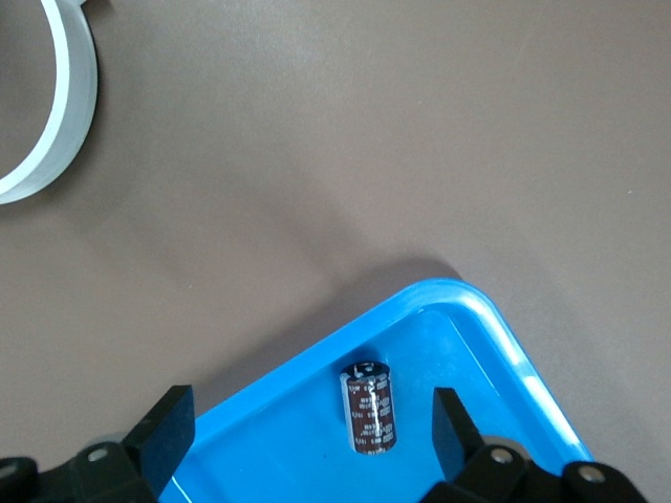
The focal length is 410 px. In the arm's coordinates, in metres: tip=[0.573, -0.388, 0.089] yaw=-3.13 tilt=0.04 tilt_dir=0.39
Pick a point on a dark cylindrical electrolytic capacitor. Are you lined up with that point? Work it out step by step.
Dark cylindrical electrolytic capacitor: at (364, 381)
Going straight down, the gripper lands at: (324, 356)
Offset right in the image ≈ 0.022 m
Offset up in the image ≈ -0.016 m
Image right, in the arm's axes = (cos(yaw), sin(yaw)) = (cos(-3.13), sin(-3.13)) = (-1.000, -0.012)
Image up, in the arm's axes = (-sin(yaw), cos(yaw)) = (0.012, -1.000)
Move = offset right × image right + offset up × image up = 0.022 × (-1.000, -0.012) + (-0.016) × (0.012, -1.000) = (-0.022, 0.016) m
Target = tip + move = (0.573, -0.388) + (-0.022, 0.016) = (0.551, -0.372) m
Length of the move = √((-0.022)² + 0.016²) = 0.027 m
Lined up (within 0.02 m)? 0.027 ≥ 0.02, so no
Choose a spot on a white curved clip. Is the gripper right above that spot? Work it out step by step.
White curved clip: at (57, 147)
Going straight down, the gripper lands at: (324, 356)
Offset right in the image ≈ -0.153 m
Offset up in the image ≈ 0.120 m
Image right, in the arm's axes = (cos(yaw), sin(yaw)) = (cos(-3.13), sin(-3.13)) = (-1.000, -0.012)
Image up, in the arm's axes = (-sin(yaw), cos(yaw)) = (0.012, -1.000)
Move = offset right × image right + offset up × image up = -0.153 × (-1.000, -0.012) + 0.120 × (0.012, -1.000) = (0.154, -0.118) m
Target = tip + move = (0.573, -0.388) + (0.154, -0.118) = (0.727, -0.506) m
Length of the move = √(0.154² + (-0.118)²) = 0.194 m
Lined up (within 0.02 m)? 0.194 ≥ 0.02, so no
